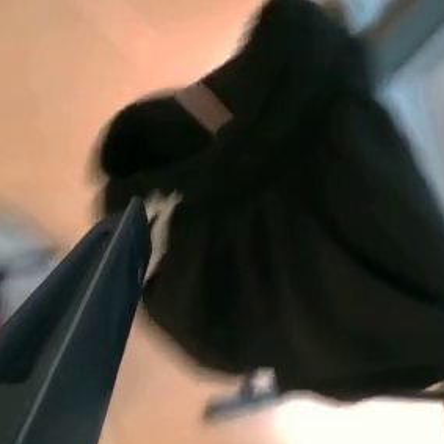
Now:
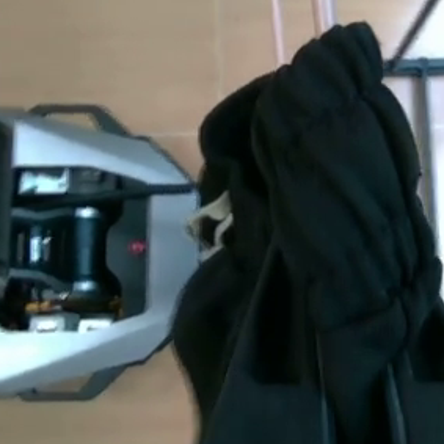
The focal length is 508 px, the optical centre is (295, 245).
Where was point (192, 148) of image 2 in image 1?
[38, 218]
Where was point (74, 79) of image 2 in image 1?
out of view
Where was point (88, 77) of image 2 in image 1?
out of view
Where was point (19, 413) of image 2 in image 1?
out of view
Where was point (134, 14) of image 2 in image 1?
out of view
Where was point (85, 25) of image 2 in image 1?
out of view
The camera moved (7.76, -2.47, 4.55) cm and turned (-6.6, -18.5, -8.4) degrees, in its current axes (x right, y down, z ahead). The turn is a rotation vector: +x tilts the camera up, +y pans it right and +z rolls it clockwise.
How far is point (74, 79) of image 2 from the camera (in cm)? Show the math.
Match in image 1: out of view, so can't triangulate
Depth by eye ≈ 120.8 cm
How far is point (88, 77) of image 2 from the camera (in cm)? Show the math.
Match in image 1: out of view, so can't triangulate
Depth by eye ≈ 121.0 cm
